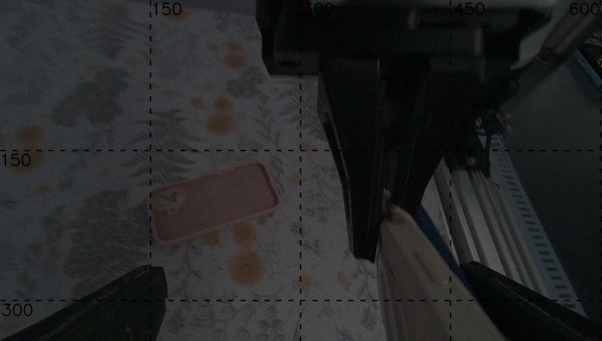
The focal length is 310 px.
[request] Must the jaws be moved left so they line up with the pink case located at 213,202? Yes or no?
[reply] Yes
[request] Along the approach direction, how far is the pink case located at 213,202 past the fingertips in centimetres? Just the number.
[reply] 25.8
